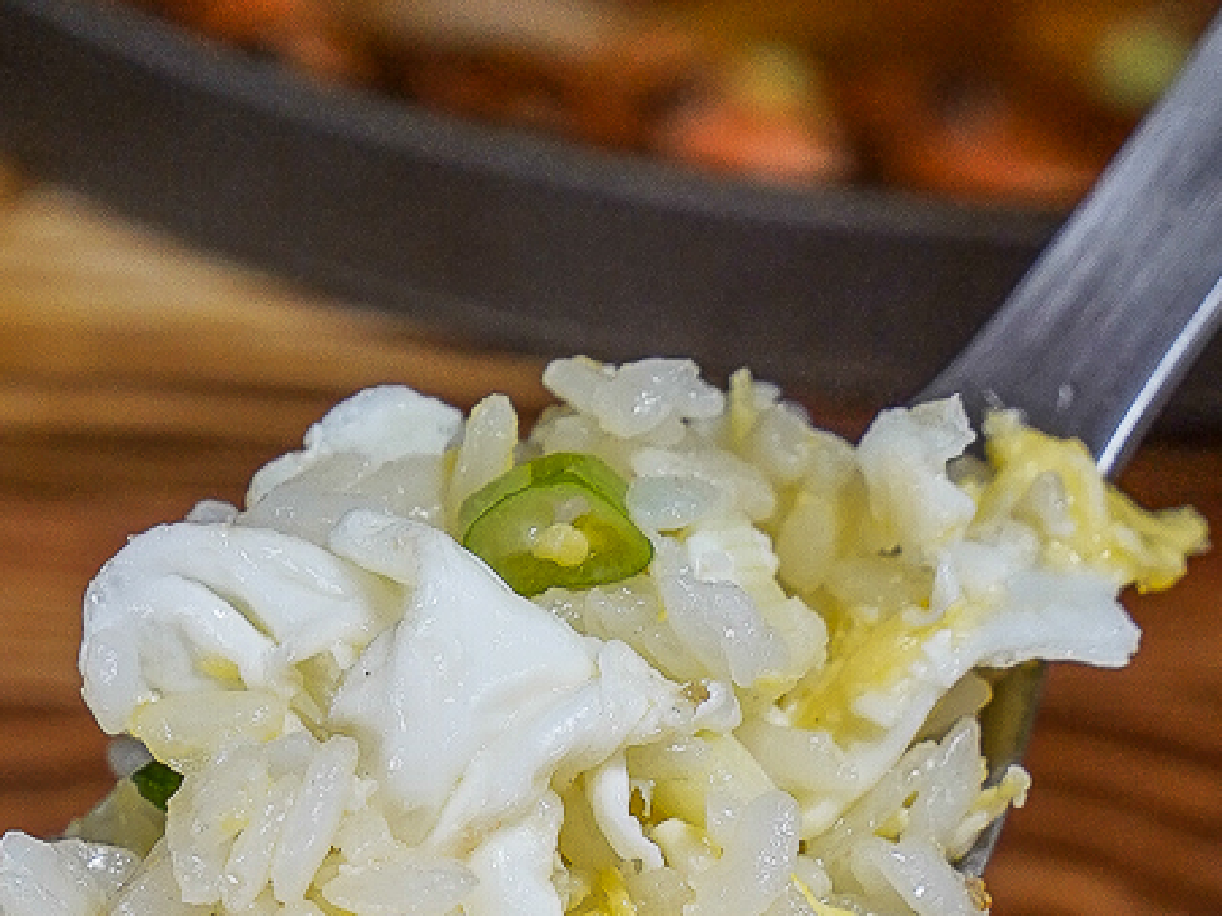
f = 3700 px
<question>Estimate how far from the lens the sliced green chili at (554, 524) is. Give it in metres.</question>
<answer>0.218 m</answer>
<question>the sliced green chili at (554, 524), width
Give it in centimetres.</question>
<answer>0.8 cm</answer>
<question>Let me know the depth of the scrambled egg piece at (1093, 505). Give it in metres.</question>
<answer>0.231 m</answer>
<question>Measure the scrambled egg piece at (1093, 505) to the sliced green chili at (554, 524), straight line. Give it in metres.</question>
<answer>0.036 m</answer>
